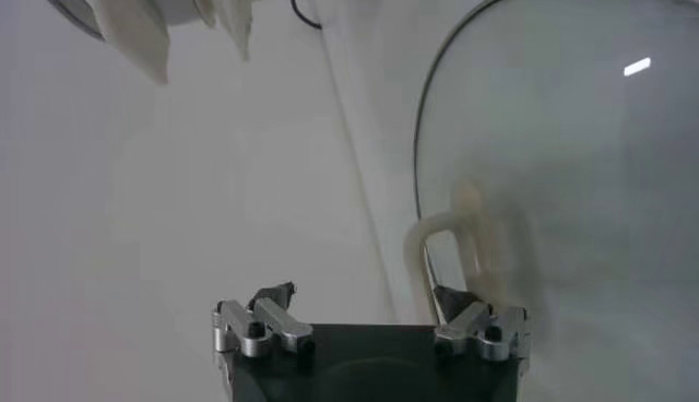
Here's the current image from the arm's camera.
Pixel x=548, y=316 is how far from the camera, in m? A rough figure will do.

0.22 m

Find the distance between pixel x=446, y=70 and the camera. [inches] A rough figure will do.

10 in

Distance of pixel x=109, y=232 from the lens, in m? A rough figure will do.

0.50 m

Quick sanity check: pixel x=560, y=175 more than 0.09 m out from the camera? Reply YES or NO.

YES

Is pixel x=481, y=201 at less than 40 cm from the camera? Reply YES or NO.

YES

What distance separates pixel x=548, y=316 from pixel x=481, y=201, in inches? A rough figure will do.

4 in

